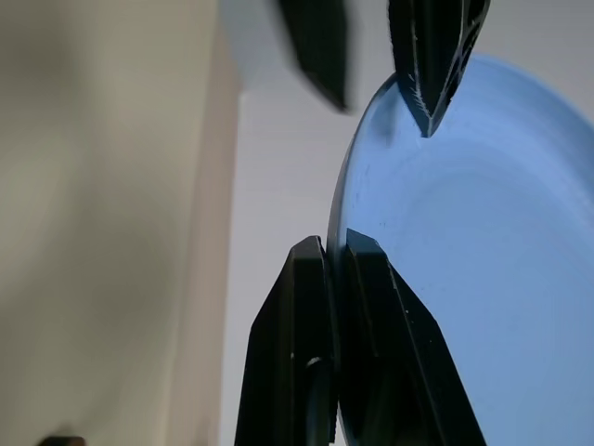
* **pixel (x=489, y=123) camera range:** 0.155 m.
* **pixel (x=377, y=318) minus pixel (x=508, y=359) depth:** -0.055 m.
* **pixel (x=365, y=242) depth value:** 0.083 m.
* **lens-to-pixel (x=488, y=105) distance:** 0.152 m.
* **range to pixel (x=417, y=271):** 0.118 m.
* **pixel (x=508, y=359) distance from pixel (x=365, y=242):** 0.078 m.
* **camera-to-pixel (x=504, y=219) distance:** 0.154 m.
